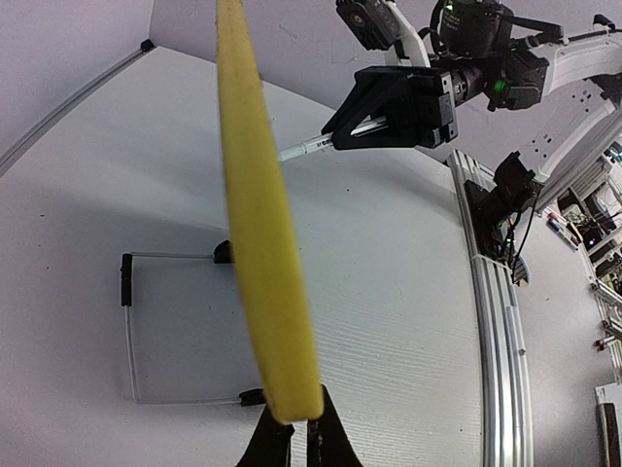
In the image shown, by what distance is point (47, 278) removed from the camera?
0.881 ft

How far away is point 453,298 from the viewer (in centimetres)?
45.3

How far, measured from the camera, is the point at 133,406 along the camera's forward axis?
238 millimetres

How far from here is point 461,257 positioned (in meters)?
0.517

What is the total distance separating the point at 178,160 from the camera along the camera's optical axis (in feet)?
1.388

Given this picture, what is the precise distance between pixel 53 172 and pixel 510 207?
0.728 metres

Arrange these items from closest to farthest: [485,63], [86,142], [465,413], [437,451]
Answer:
1. [485,63]
2. [437,451]
3. [465,413]
4. [86,142]

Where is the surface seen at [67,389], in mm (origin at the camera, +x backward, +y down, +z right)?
(-220, 145, -211)

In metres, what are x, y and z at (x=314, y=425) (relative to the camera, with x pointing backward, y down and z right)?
(-0.070, 0.047, 0.003)

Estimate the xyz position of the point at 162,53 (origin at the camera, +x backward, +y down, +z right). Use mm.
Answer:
(-579, -361, -290)

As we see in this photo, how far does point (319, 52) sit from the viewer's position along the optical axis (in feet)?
1.948

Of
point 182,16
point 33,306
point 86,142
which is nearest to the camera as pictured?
point 33,306

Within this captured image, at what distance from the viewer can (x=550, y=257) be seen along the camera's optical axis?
64.9cm

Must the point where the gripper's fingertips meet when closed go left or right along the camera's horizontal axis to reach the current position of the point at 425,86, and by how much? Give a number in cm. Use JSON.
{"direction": "right", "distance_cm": 10.1}

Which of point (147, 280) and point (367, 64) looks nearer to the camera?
point (147, 280)

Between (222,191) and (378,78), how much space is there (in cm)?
24.7

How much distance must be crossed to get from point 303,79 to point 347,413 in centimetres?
60.2

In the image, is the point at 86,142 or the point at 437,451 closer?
the point at 437,451

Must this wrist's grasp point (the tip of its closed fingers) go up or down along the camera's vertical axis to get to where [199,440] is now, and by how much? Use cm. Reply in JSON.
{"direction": "down", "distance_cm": 13.6}

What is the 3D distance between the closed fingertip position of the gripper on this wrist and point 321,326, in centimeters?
26.8

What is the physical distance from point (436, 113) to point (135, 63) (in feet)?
1.836

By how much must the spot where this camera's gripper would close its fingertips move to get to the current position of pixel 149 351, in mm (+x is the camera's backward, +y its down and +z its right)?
(-180, 65, -145)

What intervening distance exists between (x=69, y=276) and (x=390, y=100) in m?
0.354

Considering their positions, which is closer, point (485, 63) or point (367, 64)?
point (485, 63)

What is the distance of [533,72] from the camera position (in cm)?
27.2

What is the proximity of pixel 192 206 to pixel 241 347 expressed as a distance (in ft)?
0.591

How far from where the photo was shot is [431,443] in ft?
1.001
